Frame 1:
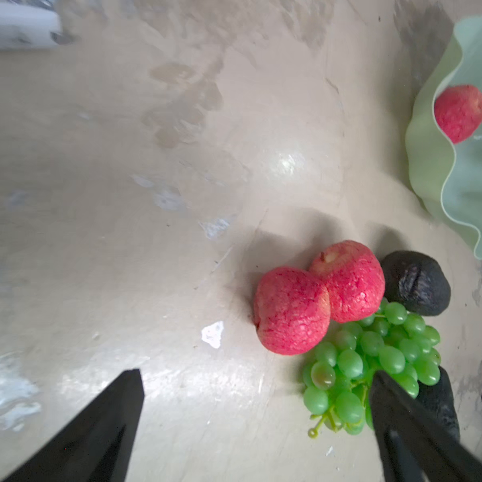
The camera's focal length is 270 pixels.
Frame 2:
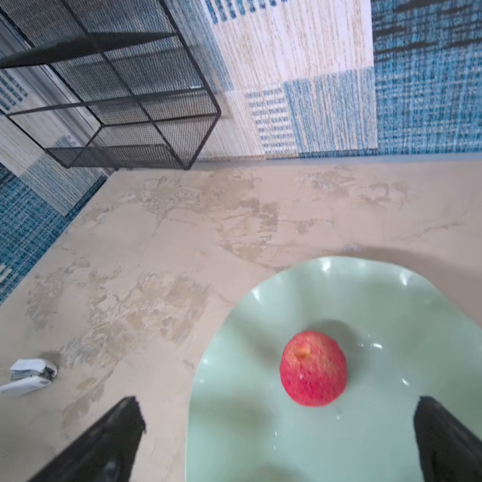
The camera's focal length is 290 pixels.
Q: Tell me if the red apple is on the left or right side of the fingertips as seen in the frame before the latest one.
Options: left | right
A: right
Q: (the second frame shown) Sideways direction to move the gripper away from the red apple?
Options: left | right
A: left
